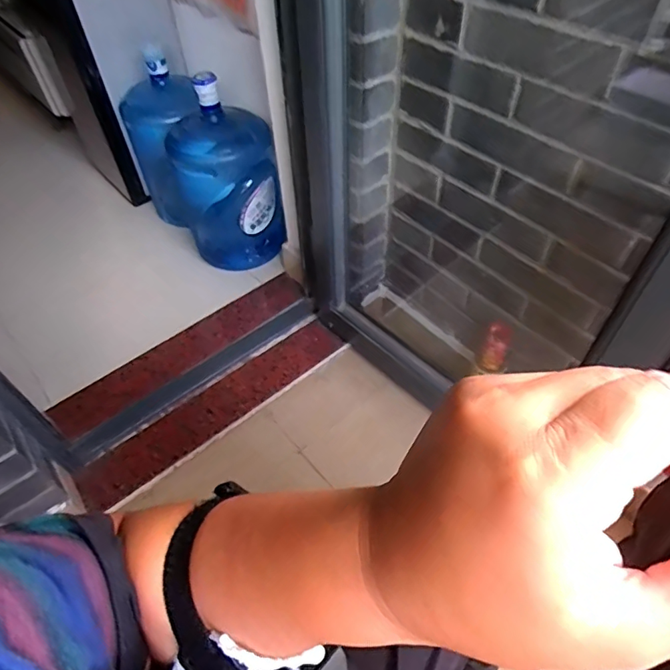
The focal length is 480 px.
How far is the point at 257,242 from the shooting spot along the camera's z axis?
4.561 feet

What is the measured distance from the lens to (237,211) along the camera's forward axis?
1.297 m

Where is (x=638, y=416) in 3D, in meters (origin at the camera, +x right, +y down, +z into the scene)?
(0.073, 0.020, 0.116)

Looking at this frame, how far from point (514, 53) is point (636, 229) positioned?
0.857 meters

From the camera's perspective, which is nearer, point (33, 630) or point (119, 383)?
point (33, 630)

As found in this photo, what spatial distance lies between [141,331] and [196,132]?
1.980 ft

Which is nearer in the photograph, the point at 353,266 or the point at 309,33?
the point at 309,33

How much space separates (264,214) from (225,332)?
341mm

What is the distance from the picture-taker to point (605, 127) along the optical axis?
4.940 ft

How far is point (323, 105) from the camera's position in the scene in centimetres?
83.4

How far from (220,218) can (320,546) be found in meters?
1.249

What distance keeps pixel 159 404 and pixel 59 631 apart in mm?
998

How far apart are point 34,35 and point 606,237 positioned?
1592mm

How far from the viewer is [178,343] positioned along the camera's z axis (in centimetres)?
127.6

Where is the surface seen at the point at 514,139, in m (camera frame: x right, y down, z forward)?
(0.435, -0.473, 1.177)

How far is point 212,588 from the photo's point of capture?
8.77 inches

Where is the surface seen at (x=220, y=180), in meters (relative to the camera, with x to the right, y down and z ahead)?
(-0.296, -0.401, 1.259)

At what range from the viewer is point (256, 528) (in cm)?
21.7

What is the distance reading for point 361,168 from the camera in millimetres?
938

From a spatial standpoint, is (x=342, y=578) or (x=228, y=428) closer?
(x=342, y=578)

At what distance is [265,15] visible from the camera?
89.4 centimetres

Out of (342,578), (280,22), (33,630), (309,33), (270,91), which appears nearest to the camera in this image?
(342,578)

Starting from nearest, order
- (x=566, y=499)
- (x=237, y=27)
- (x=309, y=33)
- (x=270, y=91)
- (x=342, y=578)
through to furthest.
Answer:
(x=566, y=499) < (x=342, y=578) < (x=309, y=33) < (x=270, y=91) < (x=237, y=27)
